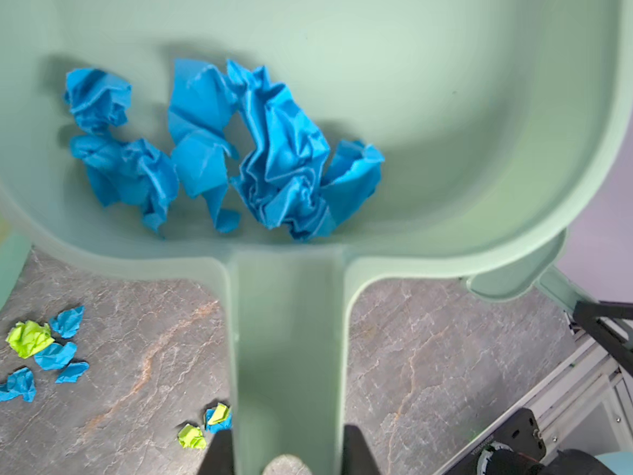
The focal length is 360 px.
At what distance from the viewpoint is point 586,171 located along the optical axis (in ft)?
0.267

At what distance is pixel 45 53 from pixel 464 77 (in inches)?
4.56

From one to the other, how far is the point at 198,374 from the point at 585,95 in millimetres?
375

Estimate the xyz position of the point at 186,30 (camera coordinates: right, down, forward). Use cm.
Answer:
(-3.7, -5.5, 10.1)

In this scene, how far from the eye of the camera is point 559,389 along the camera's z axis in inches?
23.78

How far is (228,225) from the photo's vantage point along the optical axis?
0.108m

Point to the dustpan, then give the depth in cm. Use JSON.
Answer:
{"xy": [316, 10], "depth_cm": 10.3}

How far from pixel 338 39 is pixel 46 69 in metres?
0.081

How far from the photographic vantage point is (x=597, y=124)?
3.30 inches

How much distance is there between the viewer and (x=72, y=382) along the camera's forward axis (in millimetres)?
319

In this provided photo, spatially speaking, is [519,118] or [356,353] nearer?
[519,118]

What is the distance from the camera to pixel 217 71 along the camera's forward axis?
0.101 m

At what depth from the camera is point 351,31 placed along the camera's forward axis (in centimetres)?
10.5

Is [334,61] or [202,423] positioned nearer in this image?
[334,61]

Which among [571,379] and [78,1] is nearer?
[78,1]

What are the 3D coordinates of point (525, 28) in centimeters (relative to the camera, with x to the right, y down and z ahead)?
(5.4, -5.1, 10.3)

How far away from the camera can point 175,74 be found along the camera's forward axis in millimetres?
101
